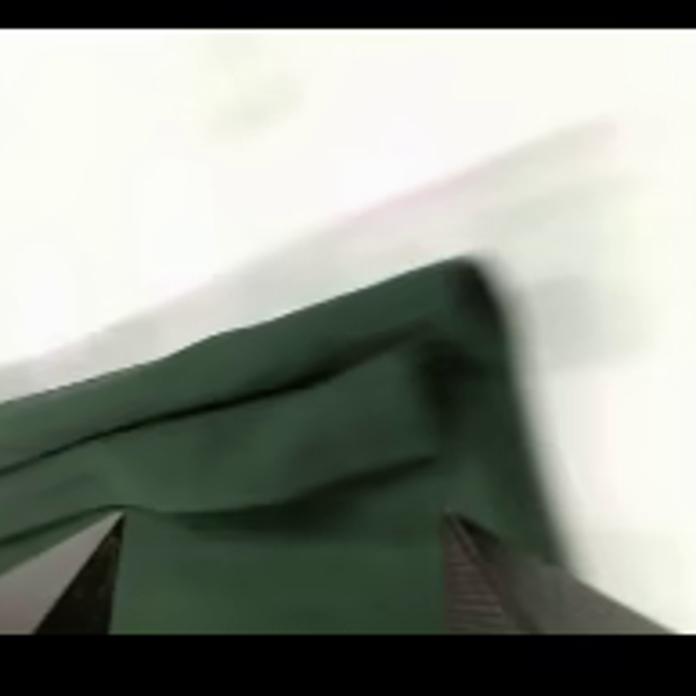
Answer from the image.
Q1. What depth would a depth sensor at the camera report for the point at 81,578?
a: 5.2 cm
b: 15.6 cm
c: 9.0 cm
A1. b

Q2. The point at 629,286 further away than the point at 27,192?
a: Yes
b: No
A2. b

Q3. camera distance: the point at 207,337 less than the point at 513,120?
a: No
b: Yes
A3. a

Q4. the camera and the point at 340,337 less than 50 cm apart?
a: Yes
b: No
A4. a

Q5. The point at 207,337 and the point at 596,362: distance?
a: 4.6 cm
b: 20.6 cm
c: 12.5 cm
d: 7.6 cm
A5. c

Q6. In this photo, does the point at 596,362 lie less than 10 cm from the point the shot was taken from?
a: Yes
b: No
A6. b

